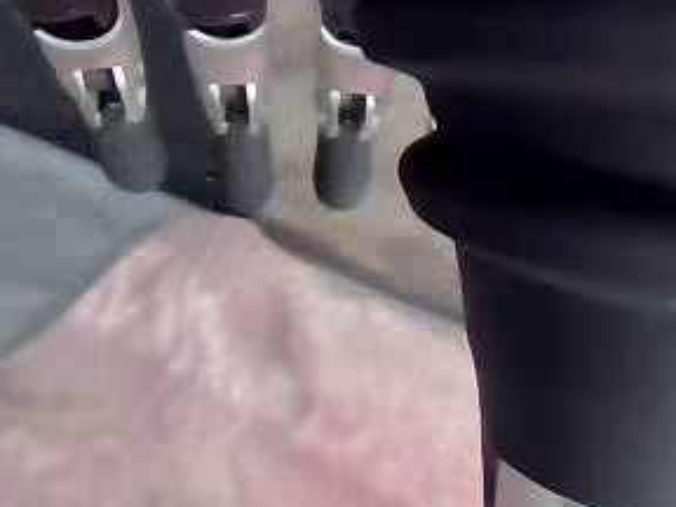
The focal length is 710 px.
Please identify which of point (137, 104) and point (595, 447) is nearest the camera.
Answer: point (595, 447)
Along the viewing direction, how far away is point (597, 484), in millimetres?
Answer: 64
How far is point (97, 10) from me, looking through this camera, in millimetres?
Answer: 121
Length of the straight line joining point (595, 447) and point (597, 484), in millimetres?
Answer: 4
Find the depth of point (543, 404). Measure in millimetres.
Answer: 64
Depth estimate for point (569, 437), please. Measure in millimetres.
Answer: 64
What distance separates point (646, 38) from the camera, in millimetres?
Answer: 48
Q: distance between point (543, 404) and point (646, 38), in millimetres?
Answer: 31
